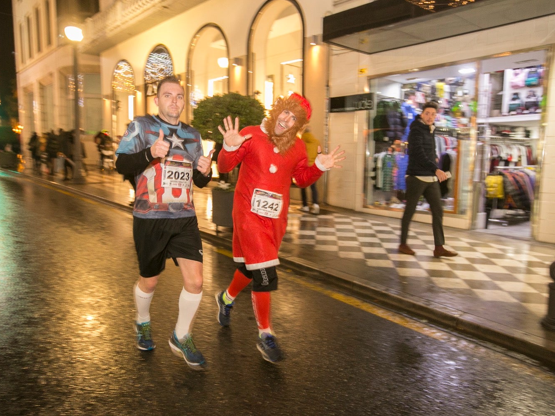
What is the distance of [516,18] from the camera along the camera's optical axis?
7.39m

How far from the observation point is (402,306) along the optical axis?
4.49m

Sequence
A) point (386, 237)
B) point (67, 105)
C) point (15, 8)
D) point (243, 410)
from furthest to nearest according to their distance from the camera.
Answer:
point (15, 8) → point (67, 105) → point (386, 237) → point (243, 410)

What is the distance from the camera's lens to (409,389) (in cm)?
289

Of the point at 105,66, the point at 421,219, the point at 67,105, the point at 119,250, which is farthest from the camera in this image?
the point at 67,105

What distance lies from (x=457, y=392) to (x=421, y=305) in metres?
1.47

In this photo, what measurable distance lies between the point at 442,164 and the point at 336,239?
3.29m

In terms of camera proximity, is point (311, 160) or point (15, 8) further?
point (15, 8)

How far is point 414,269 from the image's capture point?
18.6ft

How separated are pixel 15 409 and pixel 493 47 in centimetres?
880

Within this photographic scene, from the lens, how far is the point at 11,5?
130 feet

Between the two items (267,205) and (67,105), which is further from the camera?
(67,105)

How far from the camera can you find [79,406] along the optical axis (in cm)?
249

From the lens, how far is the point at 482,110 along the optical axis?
27.9 feet

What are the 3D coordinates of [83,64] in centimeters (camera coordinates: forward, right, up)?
(2520, -1149, 849)

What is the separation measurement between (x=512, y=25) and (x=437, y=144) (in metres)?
2.46

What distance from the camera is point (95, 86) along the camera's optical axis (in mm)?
28187

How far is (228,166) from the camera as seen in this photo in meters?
3.31

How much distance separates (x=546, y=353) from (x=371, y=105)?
24.9 feet

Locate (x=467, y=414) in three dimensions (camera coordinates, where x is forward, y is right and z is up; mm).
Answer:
(2655, 1156, -1261)

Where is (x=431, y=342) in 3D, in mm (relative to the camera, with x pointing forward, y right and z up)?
(3699, 1310, -1145)

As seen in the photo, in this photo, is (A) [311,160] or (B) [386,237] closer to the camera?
(B) [386,237]

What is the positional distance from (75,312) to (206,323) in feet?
4.00
